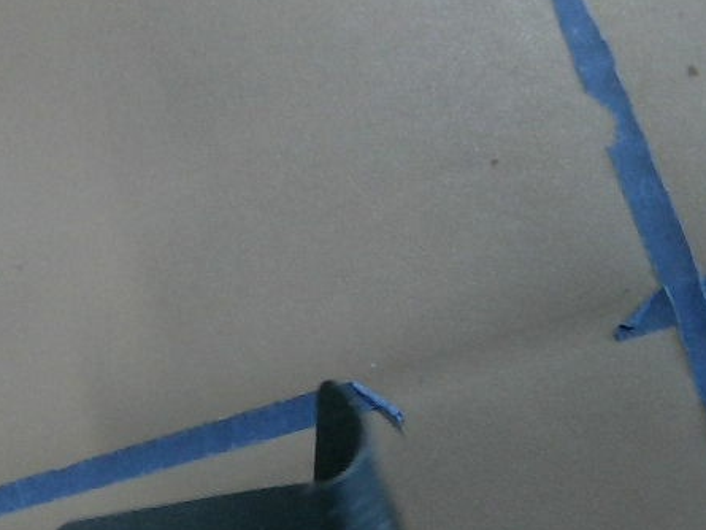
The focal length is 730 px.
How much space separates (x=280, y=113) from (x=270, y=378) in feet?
0.273

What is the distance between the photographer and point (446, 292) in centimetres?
21.1

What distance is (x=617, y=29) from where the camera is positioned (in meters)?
0.211

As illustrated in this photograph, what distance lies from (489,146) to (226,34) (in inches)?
3.74

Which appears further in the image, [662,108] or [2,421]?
[2,421]

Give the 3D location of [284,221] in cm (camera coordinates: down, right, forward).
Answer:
(-1.3, -2.1, 22.7)

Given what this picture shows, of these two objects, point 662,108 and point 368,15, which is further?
point 368,15

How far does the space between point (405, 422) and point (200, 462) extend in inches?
2.55

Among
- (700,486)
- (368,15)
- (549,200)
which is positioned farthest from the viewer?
(368,15)

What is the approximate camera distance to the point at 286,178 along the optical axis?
9.01 inches

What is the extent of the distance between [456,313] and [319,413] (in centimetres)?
4.9

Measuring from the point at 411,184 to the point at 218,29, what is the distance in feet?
0.282

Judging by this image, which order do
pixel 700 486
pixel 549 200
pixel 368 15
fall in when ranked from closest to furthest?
pixel 700 486 < pixel 549 200 < pixel 368 15

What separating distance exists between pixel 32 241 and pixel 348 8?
5.20 inches

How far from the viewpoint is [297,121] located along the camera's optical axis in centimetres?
23.1

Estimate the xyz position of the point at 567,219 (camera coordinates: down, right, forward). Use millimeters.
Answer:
(-12, 58, 206)

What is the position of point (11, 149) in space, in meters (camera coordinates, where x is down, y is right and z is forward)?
(-0.041, -0.122, 0.257)

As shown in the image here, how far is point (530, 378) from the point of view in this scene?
20.1 cm

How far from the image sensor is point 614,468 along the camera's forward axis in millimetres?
193

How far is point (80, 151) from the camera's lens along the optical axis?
9.82 inches

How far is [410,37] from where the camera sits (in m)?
0.226

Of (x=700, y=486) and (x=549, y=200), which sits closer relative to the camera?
(x=700, y=486)

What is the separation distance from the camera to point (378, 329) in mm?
214
